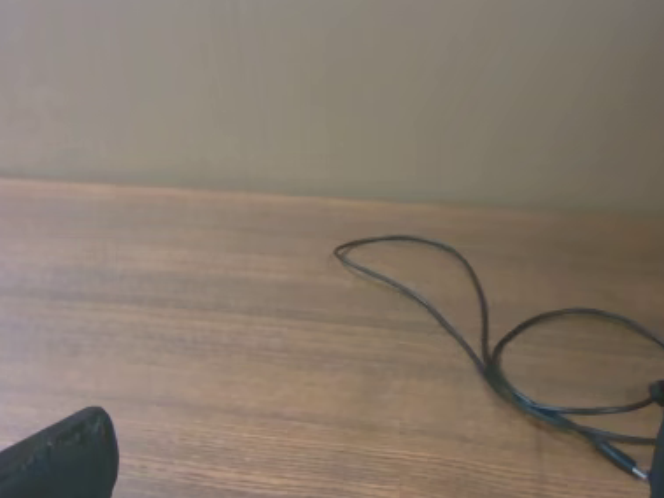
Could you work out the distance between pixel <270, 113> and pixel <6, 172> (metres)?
0.344
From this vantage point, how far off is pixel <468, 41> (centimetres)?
54.5
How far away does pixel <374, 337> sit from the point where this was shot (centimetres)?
41.6
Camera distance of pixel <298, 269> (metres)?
0.504
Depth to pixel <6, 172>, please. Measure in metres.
0.723
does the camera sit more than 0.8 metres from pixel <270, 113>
no
